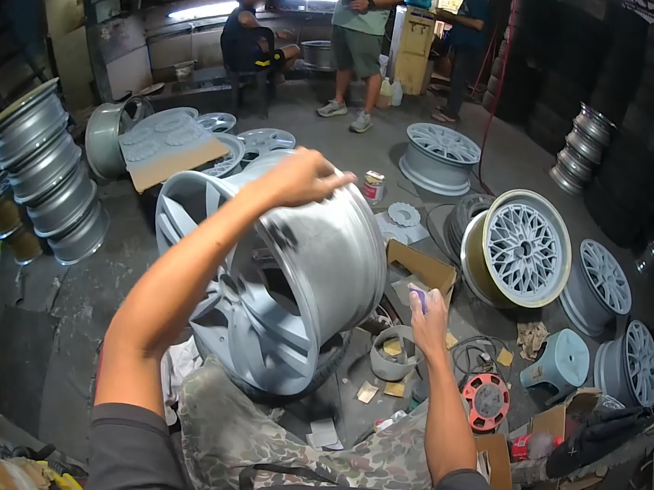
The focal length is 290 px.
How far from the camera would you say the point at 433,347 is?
0.46 m

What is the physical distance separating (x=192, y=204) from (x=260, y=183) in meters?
0.28

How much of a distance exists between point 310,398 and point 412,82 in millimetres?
2863

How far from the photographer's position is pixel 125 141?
1.09 meters

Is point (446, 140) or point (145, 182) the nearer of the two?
point (145, 182)

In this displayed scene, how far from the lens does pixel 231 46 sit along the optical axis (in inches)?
62.33

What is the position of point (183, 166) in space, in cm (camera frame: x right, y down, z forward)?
(-54.0, -29.9, 95.2)

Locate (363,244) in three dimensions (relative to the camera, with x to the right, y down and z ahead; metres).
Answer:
(0.077, -0.002, 0.598)

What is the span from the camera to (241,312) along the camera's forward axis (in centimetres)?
61.3

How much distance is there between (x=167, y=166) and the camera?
93.4 cm

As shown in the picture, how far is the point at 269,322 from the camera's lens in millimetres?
497

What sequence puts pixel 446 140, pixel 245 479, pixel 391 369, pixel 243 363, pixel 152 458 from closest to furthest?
1. pixel 152 458
2. pixel 245 479
3. pixel 243 363
4. pixel 391 369
5. pixel 446 140

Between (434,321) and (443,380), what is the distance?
0.11 m

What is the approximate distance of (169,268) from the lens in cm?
25.0

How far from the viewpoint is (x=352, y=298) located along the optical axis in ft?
1.99

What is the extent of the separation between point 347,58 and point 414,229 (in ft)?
5.05

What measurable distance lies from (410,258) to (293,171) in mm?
842

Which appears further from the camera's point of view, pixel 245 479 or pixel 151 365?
pixel 245 479

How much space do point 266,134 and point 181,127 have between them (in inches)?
21.96

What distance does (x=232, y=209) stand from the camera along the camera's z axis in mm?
309

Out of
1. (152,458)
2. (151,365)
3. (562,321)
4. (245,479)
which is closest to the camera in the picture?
(152,458)

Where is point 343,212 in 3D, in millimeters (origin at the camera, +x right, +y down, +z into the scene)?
(35, -67, 585)

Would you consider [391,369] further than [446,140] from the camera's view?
No
